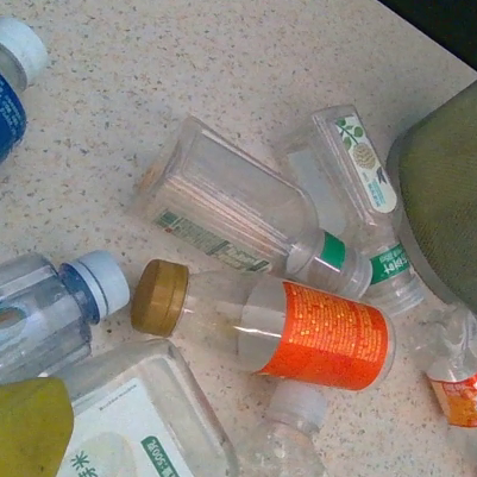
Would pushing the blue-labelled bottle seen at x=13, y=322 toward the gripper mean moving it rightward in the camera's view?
yes
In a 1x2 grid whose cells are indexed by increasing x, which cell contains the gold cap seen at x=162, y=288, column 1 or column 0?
column 0
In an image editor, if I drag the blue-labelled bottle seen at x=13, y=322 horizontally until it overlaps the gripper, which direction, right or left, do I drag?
right
